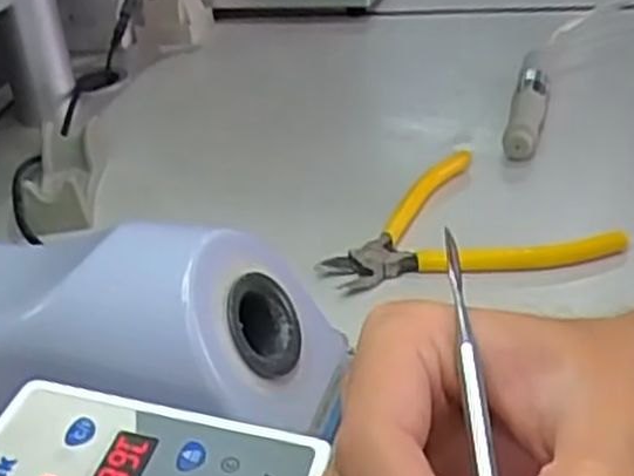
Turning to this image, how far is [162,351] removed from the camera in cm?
30.8

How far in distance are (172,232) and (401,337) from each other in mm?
145

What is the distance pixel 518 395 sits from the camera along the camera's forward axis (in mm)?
209

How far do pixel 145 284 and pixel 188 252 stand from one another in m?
0.020

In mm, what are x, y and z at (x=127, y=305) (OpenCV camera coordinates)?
(-68, 24, 316)

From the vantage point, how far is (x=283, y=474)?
271 mm

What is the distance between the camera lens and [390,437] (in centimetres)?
18.5

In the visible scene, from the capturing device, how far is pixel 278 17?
0.926 metres

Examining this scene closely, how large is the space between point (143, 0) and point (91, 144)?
302 millimetres

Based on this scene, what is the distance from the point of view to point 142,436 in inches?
11.05

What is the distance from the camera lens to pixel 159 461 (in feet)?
0.891

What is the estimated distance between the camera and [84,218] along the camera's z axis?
0.537 metres

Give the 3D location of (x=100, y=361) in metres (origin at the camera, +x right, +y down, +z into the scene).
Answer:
(-0.077, 0.044, 0.311)

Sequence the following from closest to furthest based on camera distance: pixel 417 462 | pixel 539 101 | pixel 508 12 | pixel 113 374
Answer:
pixel 417 462 → pixel 113 374 → pixel 539 101 → pixel 508 12

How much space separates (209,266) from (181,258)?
0.011 m

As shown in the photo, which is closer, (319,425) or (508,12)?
(319,425)

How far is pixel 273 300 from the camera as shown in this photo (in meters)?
0.340

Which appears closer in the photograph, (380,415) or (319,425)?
(380,415)

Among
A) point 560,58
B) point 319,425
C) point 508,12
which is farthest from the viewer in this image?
point 508,12

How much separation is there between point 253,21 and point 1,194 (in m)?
0.443

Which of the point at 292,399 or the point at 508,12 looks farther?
the point at 508,12

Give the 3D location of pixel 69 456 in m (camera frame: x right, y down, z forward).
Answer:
(-0.077, 0.068, 0.271)

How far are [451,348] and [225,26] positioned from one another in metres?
0.748
